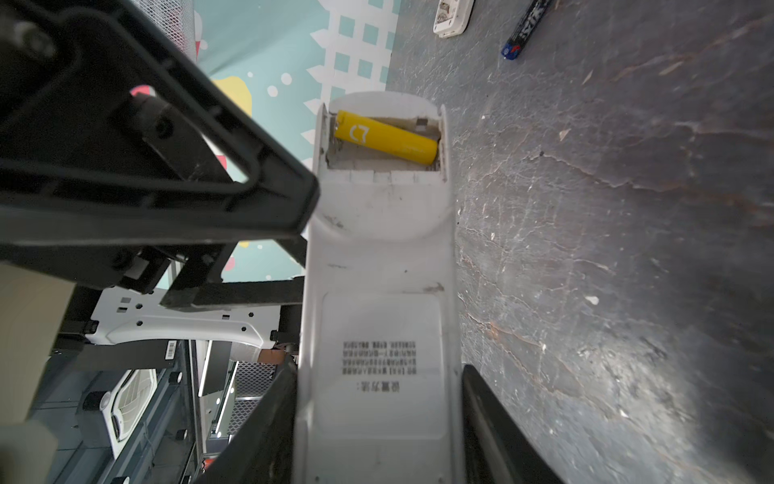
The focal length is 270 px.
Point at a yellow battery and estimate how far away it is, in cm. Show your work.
Location: (358, 130)
Endpoints: (336, 123), (436, 153)
Size in pixels = sqrt((436 - 336)^2 + (153 - 123)^2) = 104 px
Physical size: about 4.2 cm
Distance from the camera = focal length * physical size / size in pixels = 270 * 4.2 / 104 = 10.9 cm
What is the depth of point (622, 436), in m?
0.100
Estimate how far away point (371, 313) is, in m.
0.091
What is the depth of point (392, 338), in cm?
8.9
